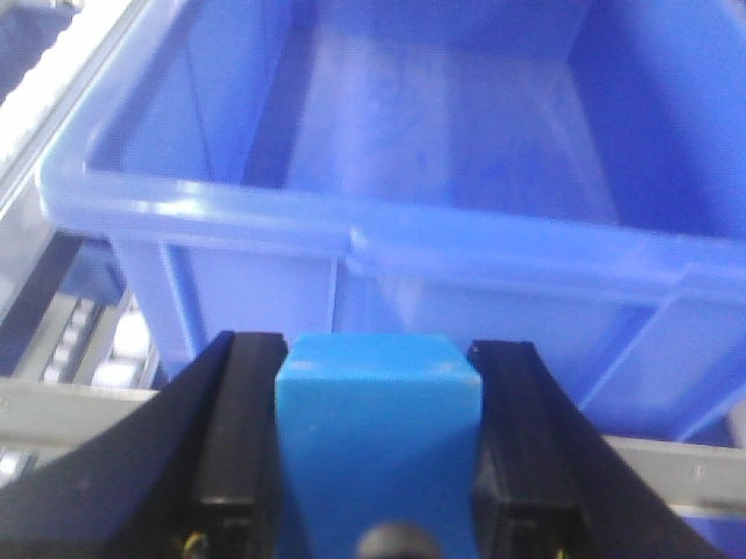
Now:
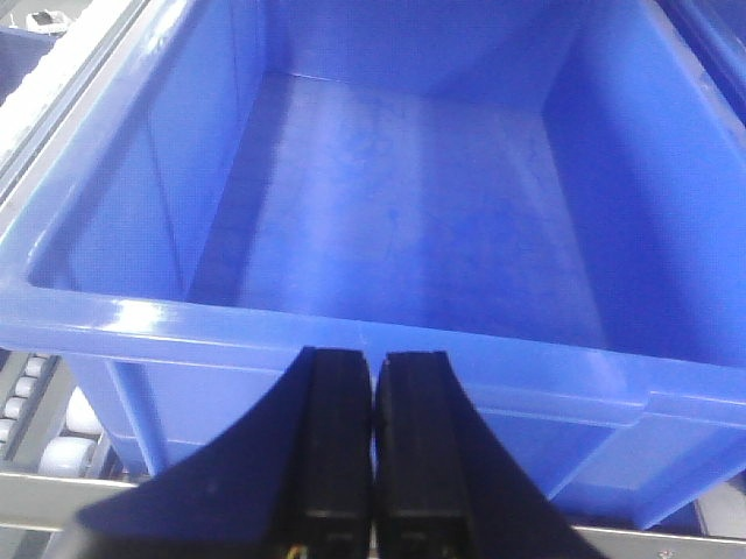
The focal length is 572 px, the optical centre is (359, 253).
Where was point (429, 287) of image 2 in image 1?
hidden
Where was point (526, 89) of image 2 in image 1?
[552, 36]
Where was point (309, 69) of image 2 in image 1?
[334, 22]
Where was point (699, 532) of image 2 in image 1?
[733, 447]
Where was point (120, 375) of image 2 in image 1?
[174, 266]
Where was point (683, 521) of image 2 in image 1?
[717, 435]
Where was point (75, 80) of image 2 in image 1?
[106, 37]
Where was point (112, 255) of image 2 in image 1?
[158, 168]
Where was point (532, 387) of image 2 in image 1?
[570, 263]
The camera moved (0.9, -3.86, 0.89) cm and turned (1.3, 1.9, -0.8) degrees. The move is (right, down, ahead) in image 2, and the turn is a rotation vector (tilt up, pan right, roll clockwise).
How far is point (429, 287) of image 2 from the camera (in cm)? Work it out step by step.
Match in image 1: hidden, so can't triangulate
Depth by eye ≈ 45.4 cm
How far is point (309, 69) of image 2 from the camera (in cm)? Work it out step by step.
Match in image 1: (334, 22)
Lens distortion: small
With the camera's turn undone = (334, 22) rotated by (-1.3, -1.9, 0.8) degrees = (318, 36)
Parallax in y = 36 - 69 = -33 px
Pixels from centre = 36 - 253 = -217 px
Depth = (focal length · move down - pixels from centre · move ahead) / parallax = (572 · (-3.86) - (-217) · 0.89) / (-33) = (-2207.92 - (-193.13)) / (-33) = -2014.79 / (-33) = 61.1 cm
